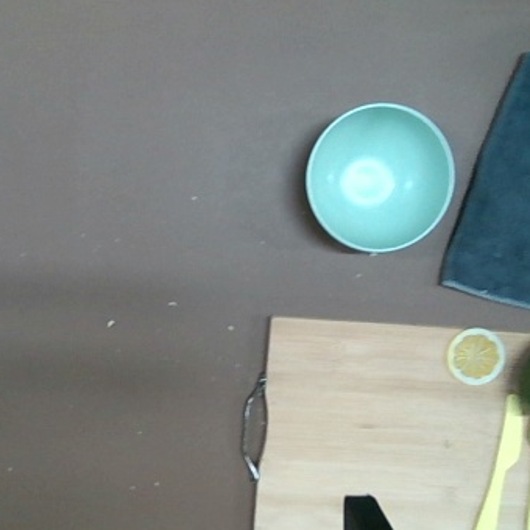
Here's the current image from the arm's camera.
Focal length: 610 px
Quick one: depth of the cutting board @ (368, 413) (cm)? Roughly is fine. Its depth is about 61 cm.
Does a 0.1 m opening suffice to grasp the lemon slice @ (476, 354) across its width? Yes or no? yes
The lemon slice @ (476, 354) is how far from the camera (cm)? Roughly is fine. 60 cm or so.
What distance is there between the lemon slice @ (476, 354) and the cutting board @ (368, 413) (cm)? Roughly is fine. 12 cm or so.
